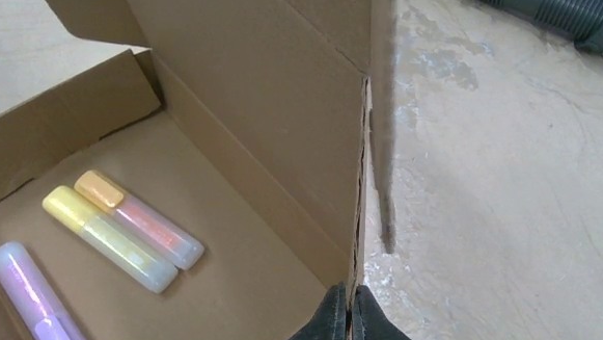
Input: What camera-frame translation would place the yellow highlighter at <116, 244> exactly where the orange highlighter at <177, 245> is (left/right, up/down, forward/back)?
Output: right: 1.7 in, down: 0.0 in and forward: 0.1 in
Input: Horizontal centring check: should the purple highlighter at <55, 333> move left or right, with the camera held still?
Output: right
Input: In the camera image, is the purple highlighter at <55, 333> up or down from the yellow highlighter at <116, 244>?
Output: down
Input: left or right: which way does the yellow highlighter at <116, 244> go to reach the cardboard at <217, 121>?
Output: right
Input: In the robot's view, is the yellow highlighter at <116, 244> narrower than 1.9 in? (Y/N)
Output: Y
